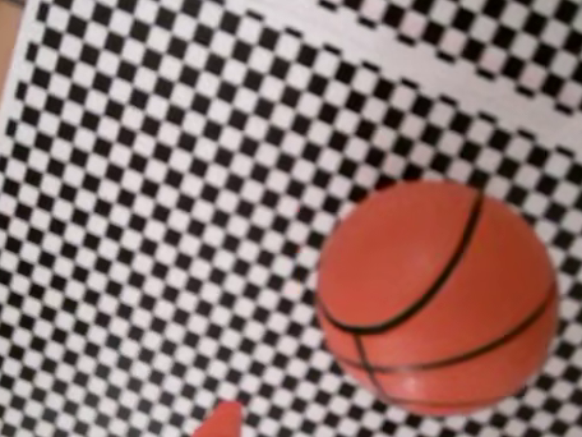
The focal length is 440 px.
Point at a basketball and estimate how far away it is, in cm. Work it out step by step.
Position in the image: (437, 290)
Opposite edges: (317, 298), (557, 298)
Size in pixels = 557 - 317 = 240 px
Actual size: about 5.5 cm
Distance from the camera = focal length * actual size / size in pixels = 440 * 5.5 / 240 = 10.1 cm
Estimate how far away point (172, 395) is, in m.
0.171
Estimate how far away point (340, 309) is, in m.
0.106
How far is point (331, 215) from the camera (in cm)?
15.1
